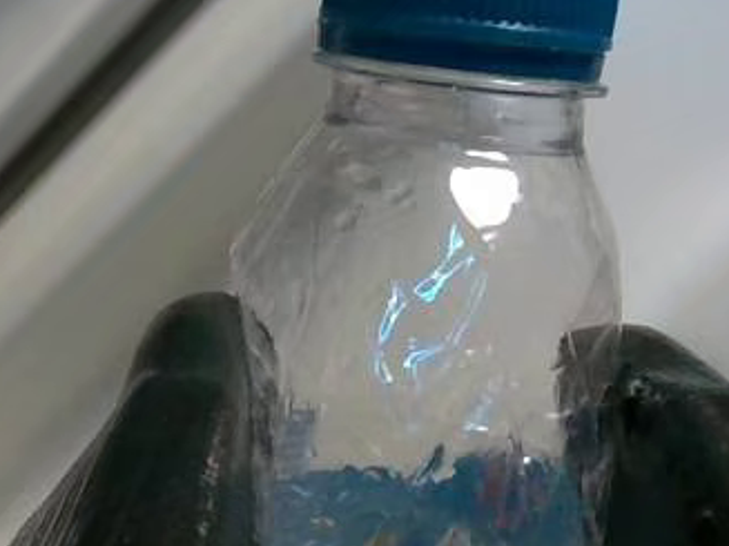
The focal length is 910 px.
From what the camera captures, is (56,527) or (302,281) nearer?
(56,527)

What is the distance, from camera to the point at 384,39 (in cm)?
8.2

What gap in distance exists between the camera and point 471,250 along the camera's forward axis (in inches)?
3.45

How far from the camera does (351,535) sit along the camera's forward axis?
0.294 ft

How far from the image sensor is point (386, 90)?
0.085 m

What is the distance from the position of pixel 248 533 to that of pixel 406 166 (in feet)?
0.122

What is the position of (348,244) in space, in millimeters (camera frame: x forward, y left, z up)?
(91, 2, 3)

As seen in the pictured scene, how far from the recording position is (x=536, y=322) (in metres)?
0.090

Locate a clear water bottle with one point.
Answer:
[433,480]

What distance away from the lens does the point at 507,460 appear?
0.088 meters

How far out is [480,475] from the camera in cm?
8.8

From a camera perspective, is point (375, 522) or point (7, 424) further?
point (7, 424)

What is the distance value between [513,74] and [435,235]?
17 mm

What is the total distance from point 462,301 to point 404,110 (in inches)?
0.76

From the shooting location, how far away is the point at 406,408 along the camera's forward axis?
0.290ft

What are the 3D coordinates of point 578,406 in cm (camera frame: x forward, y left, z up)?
(9.0, -2.1, -1.3)
